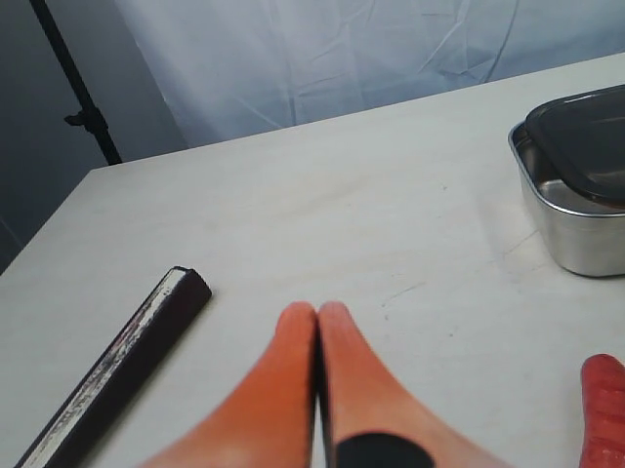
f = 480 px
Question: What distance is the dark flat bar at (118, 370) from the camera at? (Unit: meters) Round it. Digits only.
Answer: 0.35

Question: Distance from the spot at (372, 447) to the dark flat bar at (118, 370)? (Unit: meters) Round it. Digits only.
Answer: 0.33

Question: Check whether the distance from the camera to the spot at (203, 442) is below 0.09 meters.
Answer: yep

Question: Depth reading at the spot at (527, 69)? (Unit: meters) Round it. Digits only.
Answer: 0.71

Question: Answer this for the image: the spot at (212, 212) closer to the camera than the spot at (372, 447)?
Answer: nope

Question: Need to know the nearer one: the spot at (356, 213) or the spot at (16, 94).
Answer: spot at (356, 213)

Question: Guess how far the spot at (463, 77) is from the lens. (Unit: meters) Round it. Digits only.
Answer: 0.72

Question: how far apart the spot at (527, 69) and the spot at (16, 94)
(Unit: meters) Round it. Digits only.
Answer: 0.82

